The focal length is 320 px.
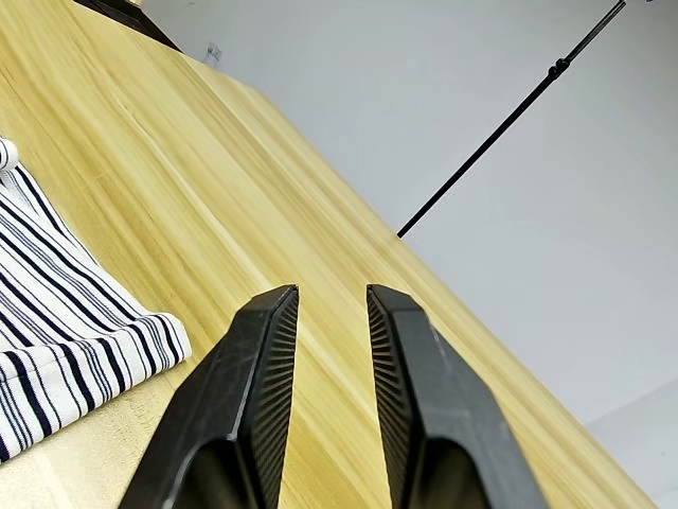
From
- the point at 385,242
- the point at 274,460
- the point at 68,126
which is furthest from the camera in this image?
the point at 385,242

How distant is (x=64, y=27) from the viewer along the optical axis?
42.5cm

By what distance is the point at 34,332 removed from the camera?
16.9cm

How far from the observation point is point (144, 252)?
25.5 cm

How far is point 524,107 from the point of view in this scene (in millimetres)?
661

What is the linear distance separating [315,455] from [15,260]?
0.730 feet

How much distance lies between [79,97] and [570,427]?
89.7 cm

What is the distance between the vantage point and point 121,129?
35.0cm

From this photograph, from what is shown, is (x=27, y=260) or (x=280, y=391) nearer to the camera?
(x=280, y=391)

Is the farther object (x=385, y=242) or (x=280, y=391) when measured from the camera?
(x=385, y=242)

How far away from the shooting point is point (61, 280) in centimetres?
19.7

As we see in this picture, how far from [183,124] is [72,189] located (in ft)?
0.81

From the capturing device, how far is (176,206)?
319mm

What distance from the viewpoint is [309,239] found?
1.509 ft

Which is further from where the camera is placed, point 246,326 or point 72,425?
point 72,425

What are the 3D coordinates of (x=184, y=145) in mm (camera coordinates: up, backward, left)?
(164, -413, 195)

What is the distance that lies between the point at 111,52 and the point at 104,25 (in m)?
0.11

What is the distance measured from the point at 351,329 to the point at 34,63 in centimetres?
44.2

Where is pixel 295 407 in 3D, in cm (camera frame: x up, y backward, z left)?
(-10.0, -24.1, 3.2)

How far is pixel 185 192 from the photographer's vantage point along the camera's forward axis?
34.5 cm

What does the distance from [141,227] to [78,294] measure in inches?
3.54

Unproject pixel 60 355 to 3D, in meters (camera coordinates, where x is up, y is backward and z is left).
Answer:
(-0.040, -0.158, 0.136)

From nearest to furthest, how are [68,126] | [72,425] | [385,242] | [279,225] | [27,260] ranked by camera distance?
[72,425], [27,260], [68,126], [279,225], [385,242]
